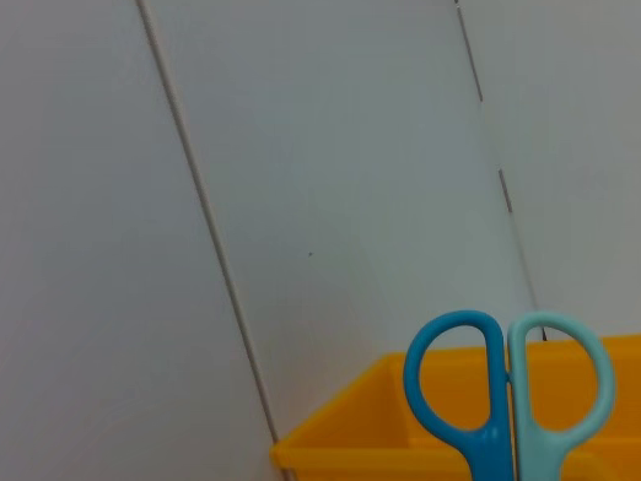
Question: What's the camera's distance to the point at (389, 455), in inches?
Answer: 14.9in

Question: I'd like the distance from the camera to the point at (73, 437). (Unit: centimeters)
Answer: 33.0cm

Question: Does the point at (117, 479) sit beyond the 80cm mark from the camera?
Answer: no

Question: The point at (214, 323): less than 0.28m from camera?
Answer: no

